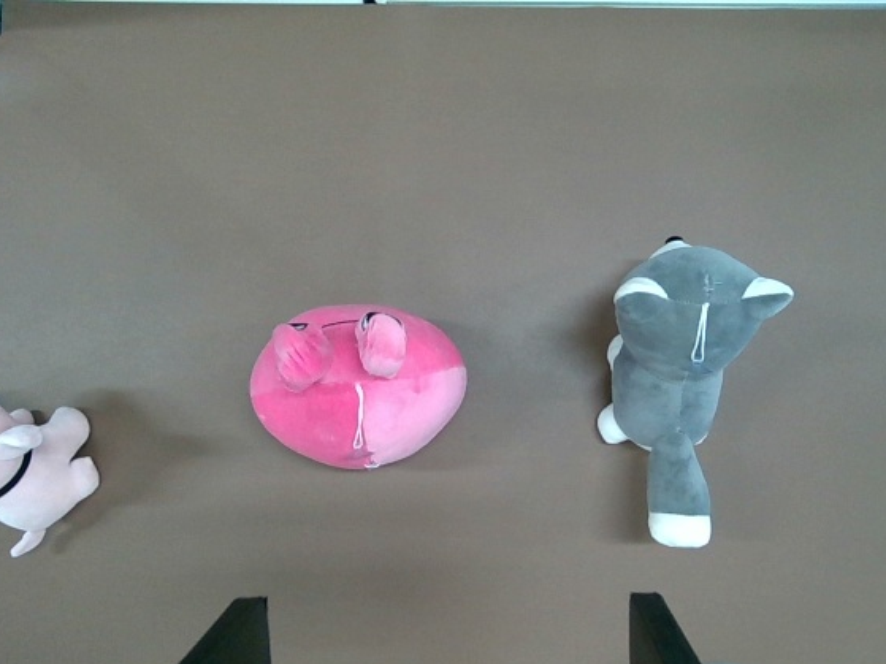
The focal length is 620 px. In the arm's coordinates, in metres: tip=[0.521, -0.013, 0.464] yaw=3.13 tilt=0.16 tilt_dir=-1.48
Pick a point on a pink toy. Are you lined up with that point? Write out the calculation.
Pink toy: pixel (357, 384)
Spot straight below the gripper: (484, 458)
Offset right in the image ~ -0.095 m
Offset up in the image ~ 0.072 m
Image right, in the arm's axes = (cos(yaw), sin(yaw)) = (cos(3.13), sin(3.13)) = (-1.000, 0.012)
Image up, in the arm's axes = (-sin(yaw), cos(yaw)) = (-0.012, -1.000)
Move = offset right * image right + offset up * image up = -0.095 * (-1.000, 0.012) + 0.072 * (-0.012, -1.000) = (0.094, -0.073) m
New position = tip + move = (0.521, -0.013) + (0.094, -0.073) = (0.615, -0.086) m
Distance to move = sqrt(0.094**2 + (-0.073)**2) = 0.119 m
Lined up (within 0.02 m)? 0.119 >= 0.02, so no
